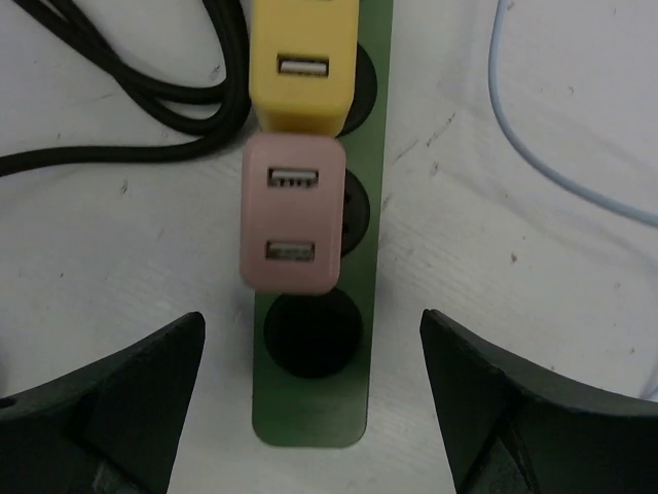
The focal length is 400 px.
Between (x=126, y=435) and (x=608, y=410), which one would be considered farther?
(x=126, y=435)

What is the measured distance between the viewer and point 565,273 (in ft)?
0.60

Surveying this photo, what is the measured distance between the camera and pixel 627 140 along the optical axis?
179 mm

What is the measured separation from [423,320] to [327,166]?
7.3 centimetres

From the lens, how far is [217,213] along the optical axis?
0.17m

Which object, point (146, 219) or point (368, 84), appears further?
point (146, 219)

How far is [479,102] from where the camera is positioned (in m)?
0.17

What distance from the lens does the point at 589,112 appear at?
177 mm

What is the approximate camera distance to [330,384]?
0.513 ft

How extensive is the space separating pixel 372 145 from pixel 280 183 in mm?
59

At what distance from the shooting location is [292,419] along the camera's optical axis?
0.16 meters

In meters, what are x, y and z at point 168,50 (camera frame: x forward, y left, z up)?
(0.164, 0.069, 0.082)

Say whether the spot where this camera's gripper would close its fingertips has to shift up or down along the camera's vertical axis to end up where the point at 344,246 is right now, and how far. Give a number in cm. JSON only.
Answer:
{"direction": "up", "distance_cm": 2.6}

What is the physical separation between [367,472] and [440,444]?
37 millimetres

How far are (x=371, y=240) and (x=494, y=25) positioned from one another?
10.9cm

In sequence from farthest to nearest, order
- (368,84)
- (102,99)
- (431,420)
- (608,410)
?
(431,420) > (102,99) > (368,84) > (608,410)

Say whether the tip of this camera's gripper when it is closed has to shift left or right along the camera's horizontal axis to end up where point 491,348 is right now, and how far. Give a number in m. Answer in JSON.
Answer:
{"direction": "right", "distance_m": 0.049}

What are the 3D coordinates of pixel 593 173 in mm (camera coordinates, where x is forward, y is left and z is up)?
(180, -117, 35)

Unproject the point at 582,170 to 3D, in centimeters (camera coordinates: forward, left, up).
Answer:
(18.0, -11.2, 3.6)

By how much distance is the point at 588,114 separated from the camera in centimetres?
17.7

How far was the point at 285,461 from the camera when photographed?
0.19m

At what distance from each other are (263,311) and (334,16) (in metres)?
0.10

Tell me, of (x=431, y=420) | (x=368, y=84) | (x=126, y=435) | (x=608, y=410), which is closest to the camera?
(x=608, y=410)

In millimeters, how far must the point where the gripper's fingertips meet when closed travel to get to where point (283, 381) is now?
31

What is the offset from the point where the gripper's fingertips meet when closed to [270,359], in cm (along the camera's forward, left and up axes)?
(0.6, 1.7, -1.8)

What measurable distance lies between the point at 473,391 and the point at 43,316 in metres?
0.18

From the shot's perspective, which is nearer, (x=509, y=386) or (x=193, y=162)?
(x=509, y=386)
